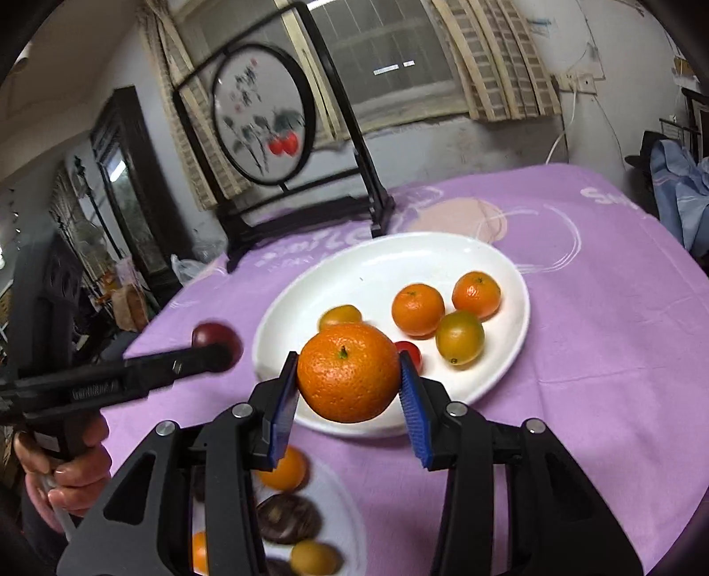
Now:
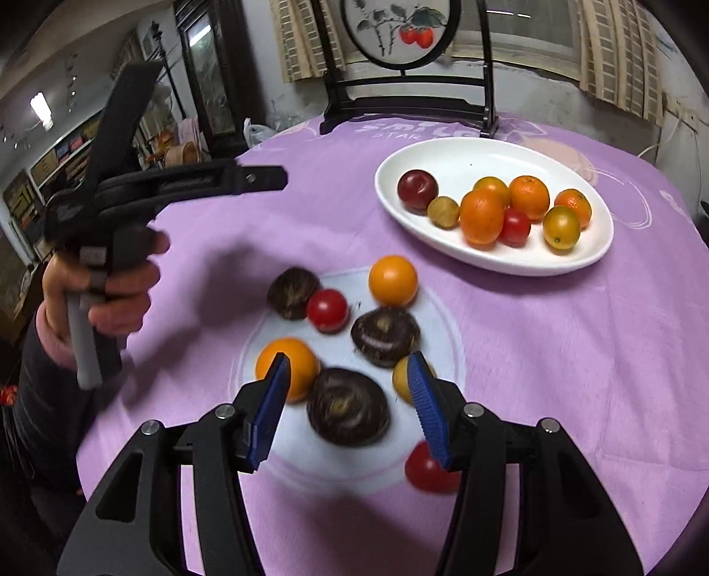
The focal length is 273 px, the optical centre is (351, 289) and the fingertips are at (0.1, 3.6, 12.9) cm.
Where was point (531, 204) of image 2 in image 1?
[419, 321]
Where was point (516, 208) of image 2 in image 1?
[403, 331]
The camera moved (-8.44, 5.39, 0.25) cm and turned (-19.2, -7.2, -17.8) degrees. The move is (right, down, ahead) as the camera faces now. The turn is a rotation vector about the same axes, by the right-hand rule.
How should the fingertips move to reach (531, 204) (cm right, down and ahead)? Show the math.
In image 1: (419, 321)
Lens distortion: too large to triangulate
Estimated depth ≈ 20.1 cm
Right of the camera ≈ 16.5 cm
Down from the camera ≈ -7.7 cm
Offset = (right, down, depth) − fingertips = (16.5, -7.7, 20.1) − (0.1, 3.6, 12.9) = (16.4, -11.3, 7.2) cm
Between the fingers? no
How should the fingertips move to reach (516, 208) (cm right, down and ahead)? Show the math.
In image 1: (403, 331)
Lens distortion: too large to triangulate
Estimated depth ≈ 21.5 cm
Right of the camera ≈ 15.6 cm
Down from the camera ≈ -7.7 cm
Offset = (right, down, depth) − fingertips = (15.6, -7.7, 21.5) − (0.1, 3.6, 12.9) = (15.5, -11.3, 8.6) cm
Between the fingers? no
